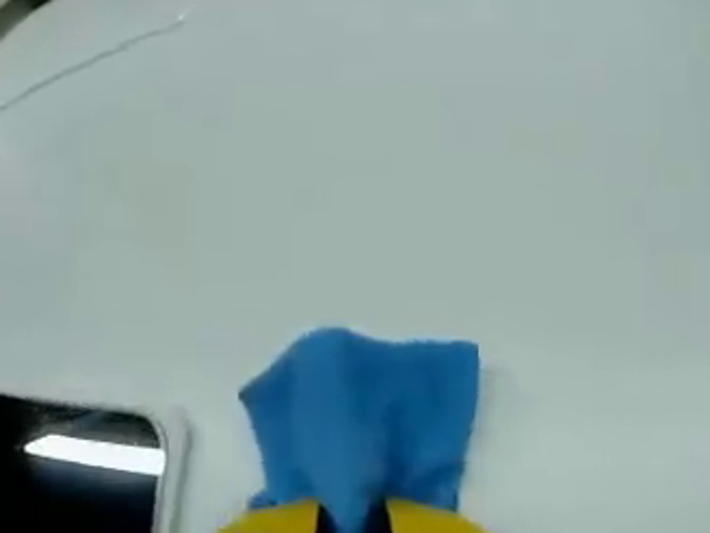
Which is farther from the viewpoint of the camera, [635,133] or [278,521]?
[635,133]

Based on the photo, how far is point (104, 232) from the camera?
0.22 meters

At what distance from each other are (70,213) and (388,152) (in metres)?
0.19

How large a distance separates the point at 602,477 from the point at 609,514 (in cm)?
1.2

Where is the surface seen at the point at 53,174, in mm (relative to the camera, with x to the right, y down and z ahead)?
(-214, -70, 270)

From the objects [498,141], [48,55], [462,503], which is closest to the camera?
[462,503]

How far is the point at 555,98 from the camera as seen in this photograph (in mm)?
210

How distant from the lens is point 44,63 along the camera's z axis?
0.46m

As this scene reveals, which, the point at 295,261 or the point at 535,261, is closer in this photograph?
the point at 535,261

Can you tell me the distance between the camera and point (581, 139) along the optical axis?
19.2 centimetres

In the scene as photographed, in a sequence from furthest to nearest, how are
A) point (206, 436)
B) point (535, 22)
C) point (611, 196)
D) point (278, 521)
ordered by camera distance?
1. point (535, 22)
2. point (611, 196)
3. point (206, 436)
4. point (278, 521)

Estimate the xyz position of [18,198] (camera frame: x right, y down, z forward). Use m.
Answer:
(-0.248, -0.056, 0.268)

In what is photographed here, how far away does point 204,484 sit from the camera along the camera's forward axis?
0.442 feet

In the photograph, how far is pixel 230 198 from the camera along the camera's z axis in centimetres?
21.0

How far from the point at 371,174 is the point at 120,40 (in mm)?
385

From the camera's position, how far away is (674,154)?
0.583ft

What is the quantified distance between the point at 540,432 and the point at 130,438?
0.14 meters

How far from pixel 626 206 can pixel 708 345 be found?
0.07 metres

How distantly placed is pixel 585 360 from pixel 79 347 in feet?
0.68

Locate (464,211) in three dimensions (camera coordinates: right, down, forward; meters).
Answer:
(0.044, -0.022, 0.180)

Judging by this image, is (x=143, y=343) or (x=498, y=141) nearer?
(x=143, y=343)

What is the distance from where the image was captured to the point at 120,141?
0.27 m

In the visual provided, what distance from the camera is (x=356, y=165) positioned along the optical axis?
0.675ft
